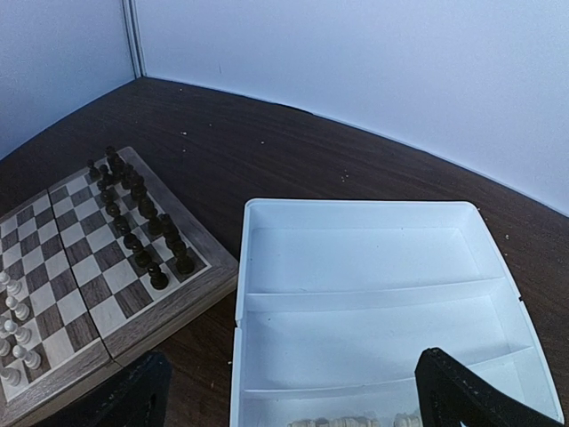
[request] lateral offset of the board at (98,311) from the gripper fingers?
[reply] left by 17.1 cm
[request] sideways move needed to align with the white tray at (352,286)?
[reply] right by 6.0 cm
[request] What's the approach-axis offset to the board at (98,311) from the fingertips?
[reply] 10.3 cm
